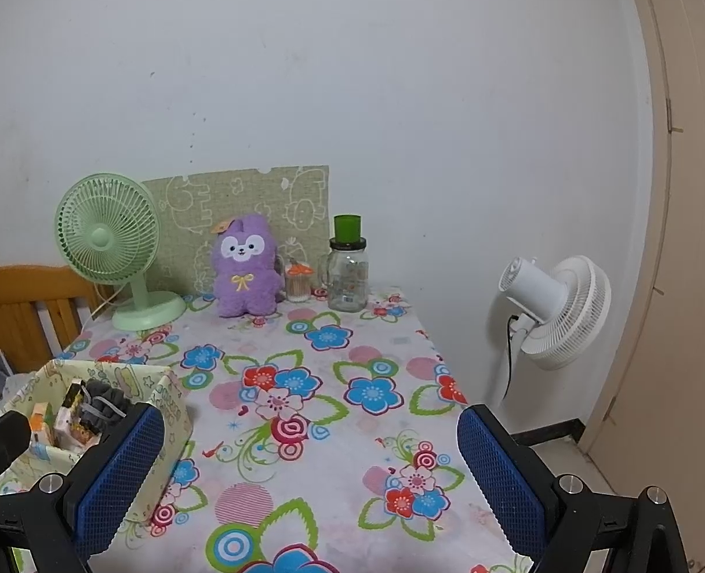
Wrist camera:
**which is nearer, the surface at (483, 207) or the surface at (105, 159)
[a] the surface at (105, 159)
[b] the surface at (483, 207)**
a

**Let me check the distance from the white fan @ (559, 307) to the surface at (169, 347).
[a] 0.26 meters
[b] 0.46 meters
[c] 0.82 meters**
c

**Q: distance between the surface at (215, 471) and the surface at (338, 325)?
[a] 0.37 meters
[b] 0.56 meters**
a

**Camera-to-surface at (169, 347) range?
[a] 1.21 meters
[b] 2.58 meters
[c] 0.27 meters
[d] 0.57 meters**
d

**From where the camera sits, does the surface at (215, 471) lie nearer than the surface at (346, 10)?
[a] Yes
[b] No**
a

